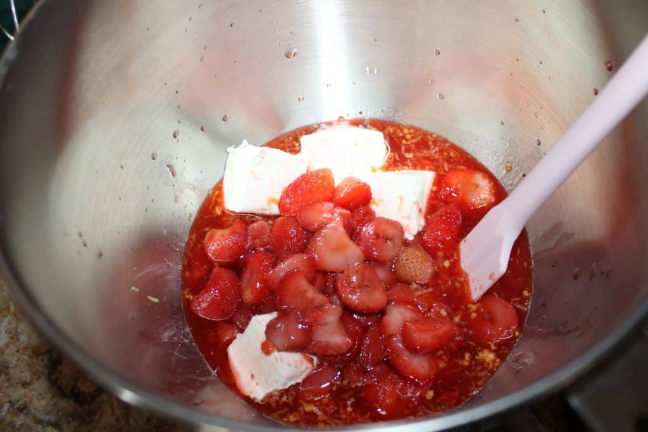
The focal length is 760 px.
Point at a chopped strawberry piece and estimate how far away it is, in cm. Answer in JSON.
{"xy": [428, 334], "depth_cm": 40.1}
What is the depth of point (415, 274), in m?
0.442
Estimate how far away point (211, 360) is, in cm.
43.2
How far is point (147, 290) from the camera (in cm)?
43.9
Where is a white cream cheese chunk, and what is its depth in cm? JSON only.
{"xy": [264, 365], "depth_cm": 40.7}
